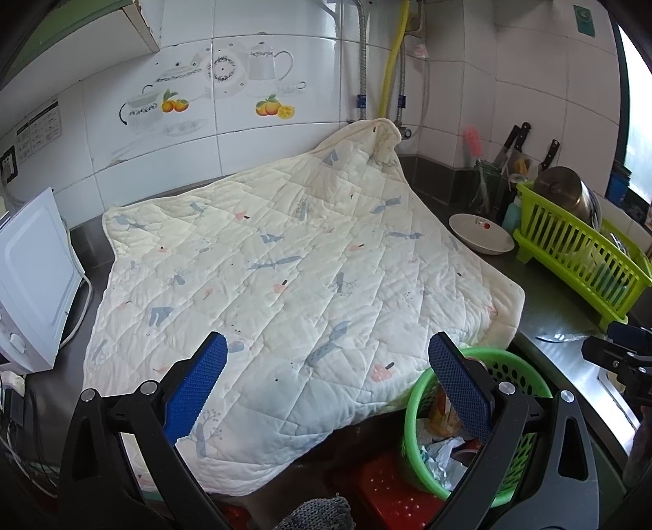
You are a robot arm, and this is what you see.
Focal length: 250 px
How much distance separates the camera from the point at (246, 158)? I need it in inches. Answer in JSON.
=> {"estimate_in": 22.0}
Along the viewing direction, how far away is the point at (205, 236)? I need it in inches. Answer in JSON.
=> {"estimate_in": 20.9}
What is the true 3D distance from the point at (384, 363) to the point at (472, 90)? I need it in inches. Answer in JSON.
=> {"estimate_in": 31.6}
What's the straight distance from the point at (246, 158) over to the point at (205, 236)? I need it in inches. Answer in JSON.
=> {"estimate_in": 8.4}
